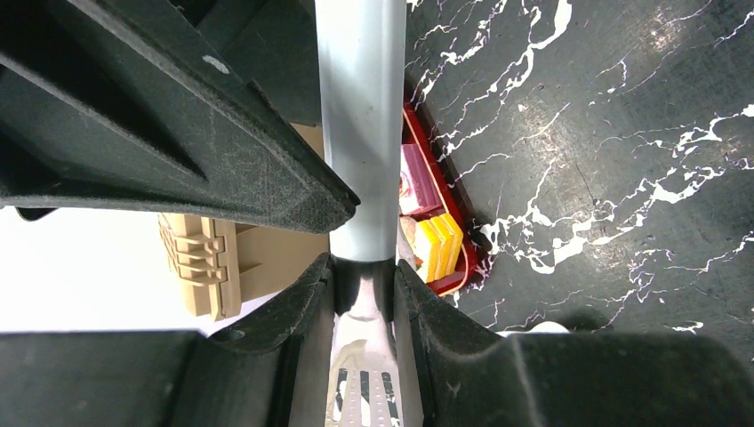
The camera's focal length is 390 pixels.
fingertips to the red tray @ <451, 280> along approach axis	11.2 cm
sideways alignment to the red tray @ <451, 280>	8.2 cm to the right
